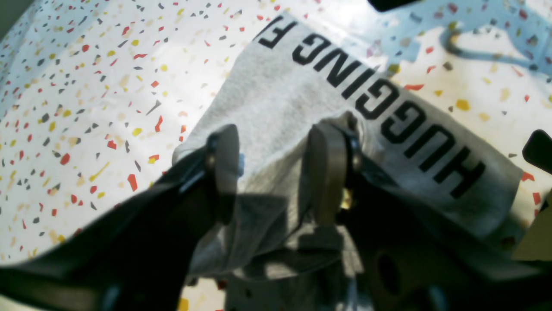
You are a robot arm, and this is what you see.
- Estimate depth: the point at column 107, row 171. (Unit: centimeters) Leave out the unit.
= 26.0
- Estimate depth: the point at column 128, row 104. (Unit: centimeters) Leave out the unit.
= 28.2
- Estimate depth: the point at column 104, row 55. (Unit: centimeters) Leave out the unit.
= 31.1
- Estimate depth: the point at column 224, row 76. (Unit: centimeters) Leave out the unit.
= 26.8
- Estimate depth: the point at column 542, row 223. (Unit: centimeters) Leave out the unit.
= 17.1
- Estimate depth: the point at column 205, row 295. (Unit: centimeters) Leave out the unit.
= 20.7
